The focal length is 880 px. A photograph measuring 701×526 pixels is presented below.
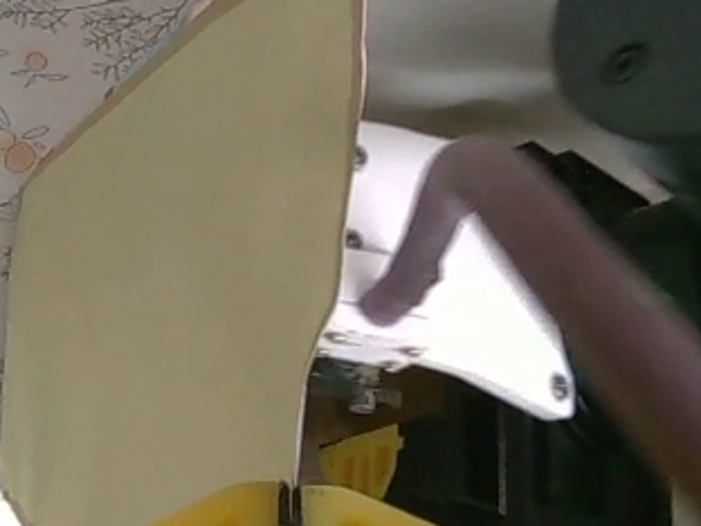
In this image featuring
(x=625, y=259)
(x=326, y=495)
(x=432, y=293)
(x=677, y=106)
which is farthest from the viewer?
(x=625, y=259)

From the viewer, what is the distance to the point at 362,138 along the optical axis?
7.31 inches

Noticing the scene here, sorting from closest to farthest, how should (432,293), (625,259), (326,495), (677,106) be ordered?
(326,495), (677,106), (432,293), (625,259)

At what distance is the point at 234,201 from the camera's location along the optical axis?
0.456 ft

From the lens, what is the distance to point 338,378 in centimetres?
18.0

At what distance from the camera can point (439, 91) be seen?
0.206 m

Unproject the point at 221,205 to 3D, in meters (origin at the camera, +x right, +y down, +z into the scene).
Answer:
(-0.021, -0.010, 0.143)

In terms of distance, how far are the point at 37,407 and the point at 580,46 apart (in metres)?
0.190

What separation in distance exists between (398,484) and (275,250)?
0.372 feet

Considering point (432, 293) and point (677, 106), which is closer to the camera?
point (677, 106)

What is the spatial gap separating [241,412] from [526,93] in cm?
11.2

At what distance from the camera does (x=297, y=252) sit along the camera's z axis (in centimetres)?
12.1

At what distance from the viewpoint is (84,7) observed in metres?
0.364

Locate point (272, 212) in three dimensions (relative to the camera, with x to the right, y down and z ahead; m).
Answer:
(-0.011, -0.007, 0.127)

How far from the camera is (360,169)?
7.23 inches

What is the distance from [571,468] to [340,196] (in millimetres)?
119

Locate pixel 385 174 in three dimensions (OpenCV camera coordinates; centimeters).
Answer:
(0.7, -1.9, 18.6)

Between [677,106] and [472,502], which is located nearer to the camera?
[677,106]

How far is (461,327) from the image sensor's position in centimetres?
17.8

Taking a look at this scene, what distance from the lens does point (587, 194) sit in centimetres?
24.5

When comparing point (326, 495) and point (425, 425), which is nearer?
point (326, 495)

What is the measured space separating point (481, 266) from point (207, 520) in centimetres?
11.7

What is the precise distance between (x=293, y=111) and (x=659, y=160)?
2.00 inches
